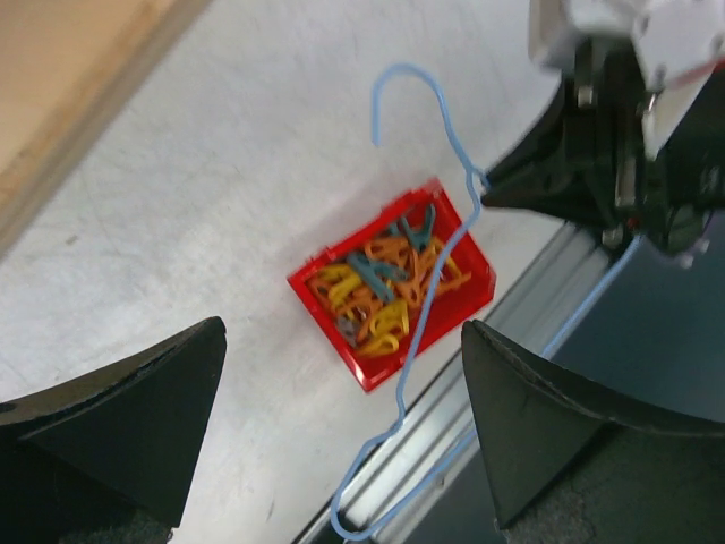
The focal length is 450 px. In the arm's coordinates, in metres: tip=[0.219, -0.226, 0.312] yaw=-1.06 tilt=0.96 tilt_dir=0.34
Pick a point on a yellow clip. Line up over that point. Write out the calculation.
Yellow clip: at (386, 345)
Where the gripper would land: (288, 309)
Gap right in the image ≈ 0.085 m
Gap up in the image ≈ -0.030 m
Image right, in the arm's axes = (cos(yaw), sin(yaw)) = (cos(-1.06), sin(-1.06)) = (0.489, -0.872)
Image up, in the arm's axes = (-sin(yaw), cos(yaw)) = (0.872, 0.489)
Move = gap right * image right + gap up * image up = 0.085 * (0.489, -0.872) + (-0.030) * (0.872, 0.489) = (0.015, -0.089) m
Target = tip + move = (0.219, -0.226) + (0.015, -0.089) = (0.234, -0.315) m
Distance to move = sqrt(0.015^2 + (-0.089)^2) = 0.090 m
Lined up before moving (within 0.02 m)? 0.090 >= 0.02, so no
